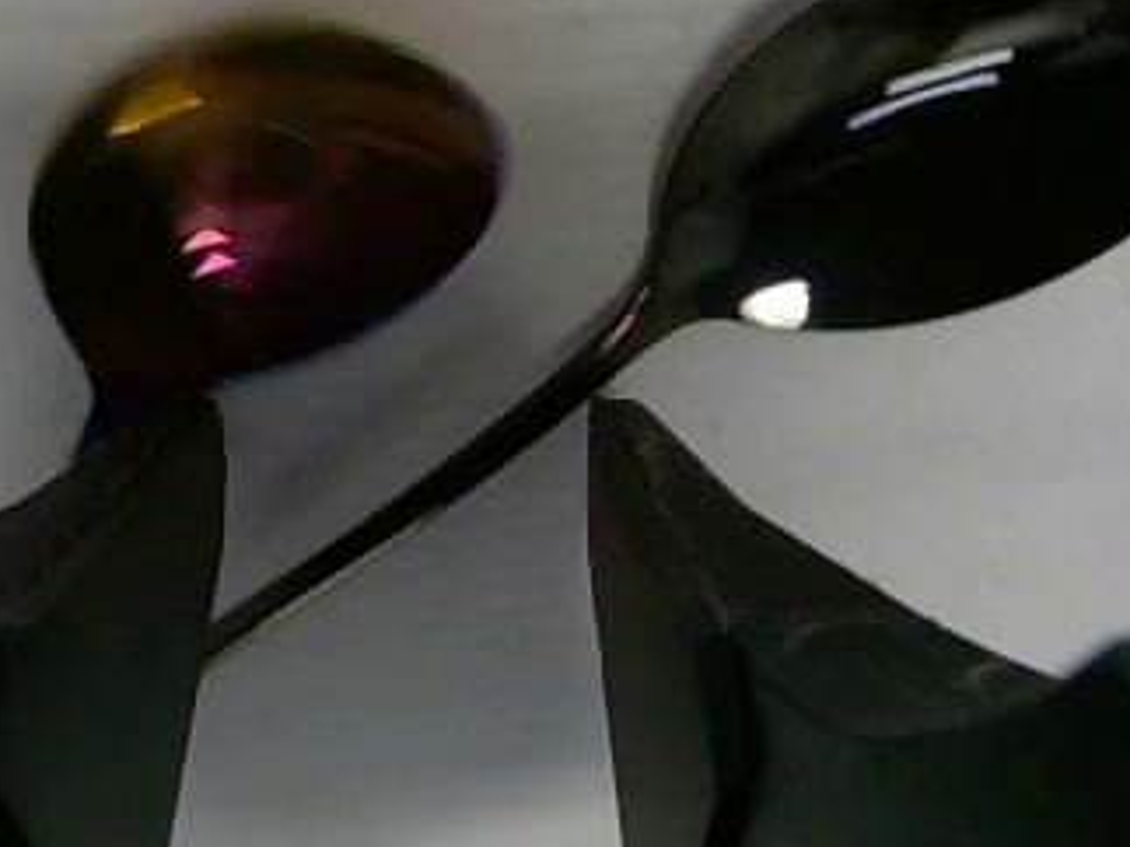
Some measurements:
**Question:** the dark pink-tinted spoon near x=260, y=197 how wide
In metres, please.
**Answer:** 0.044 metres

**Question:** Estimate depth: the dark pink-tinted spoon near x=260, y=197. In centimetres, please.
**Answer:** 12.6 centimetres

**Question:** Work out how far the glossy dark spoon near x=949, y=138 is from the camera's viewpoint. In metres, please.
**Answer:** 0.129 metres

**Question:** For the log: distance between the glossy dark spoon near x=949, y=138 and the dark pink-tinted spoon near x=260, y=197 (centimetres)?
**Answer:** 6.5 centimetres

